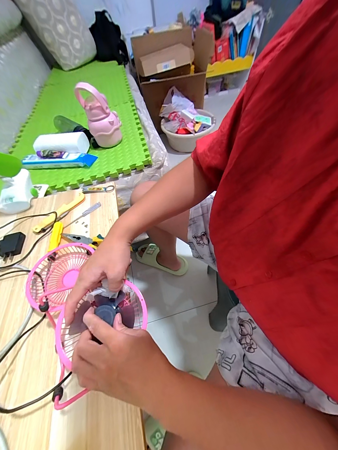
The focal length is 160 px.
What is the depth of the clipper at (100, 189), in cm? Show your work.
Endpoints: (82, 190), (114, 188)
Real size ≈ 9.9 cm
Apparent size = √((114 − 82)² + (190 − 188)²) = 32 px
Depth = focal length × real size / apparent size = 160 × 9.9 / 32 = 49.5 cm
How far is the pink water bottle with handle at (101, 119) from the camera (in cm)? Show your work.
Endpoints: (84, 82), (110, 148)
Real size ≈ 27.4 cm
Apparent size = √((110 − 84)² + (148 − 82)²) = 71 px
Depth = focal length × real size / apparent size = 160 × 27.4 / 71 = 61.7 cm
